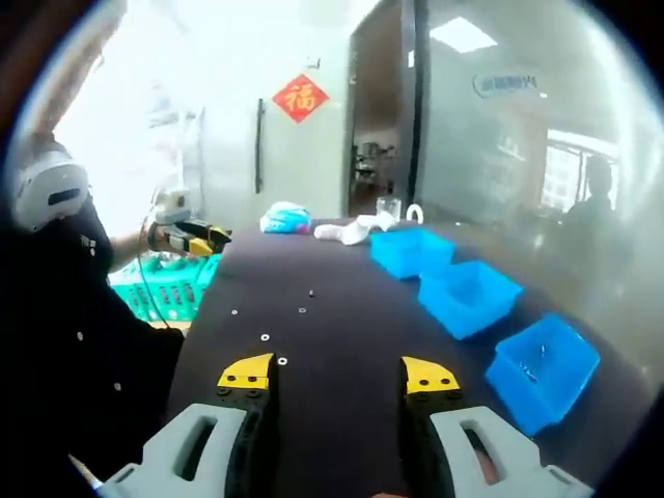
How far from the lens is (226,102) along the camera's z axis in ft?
4.22

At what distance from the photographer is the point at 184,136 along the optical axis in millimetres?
1083

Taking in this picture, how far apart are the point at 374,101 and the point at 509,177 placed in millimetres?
1245

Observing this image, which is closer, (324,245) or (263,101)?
(324,245)

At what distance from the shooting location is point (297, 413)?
163mm

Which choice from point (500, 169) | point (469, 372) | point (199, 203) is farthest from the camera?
point (199, 203)

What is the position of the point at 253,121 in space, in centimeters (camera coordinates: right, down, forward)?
(-71.2, -106.9, 140.8)

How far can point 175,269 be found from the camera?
117.8 centimetres

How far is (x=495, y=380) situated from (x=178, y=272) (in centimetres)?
158.6

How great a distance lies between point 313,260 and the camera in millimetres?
452

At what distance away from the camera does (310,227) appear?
25.61 inches

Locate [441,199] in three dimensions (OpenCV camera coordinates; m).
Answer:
(0.362, -0.208, 0.737)

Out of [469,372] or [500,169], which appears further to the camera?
[500,169]

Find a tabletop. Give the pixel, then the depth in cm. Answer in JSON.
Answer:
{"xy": [266, 336], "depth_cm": 25.2}

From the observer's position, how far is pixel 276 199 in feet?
5.63

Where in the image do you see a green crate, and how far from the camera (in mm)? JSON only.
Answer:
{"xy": [171, 285], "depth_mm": 1073}

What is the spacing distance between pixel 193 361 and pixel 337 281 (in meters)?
0.27

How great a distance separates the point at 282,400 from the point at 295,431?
0.117ft

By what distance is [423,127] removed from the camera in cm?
74.8
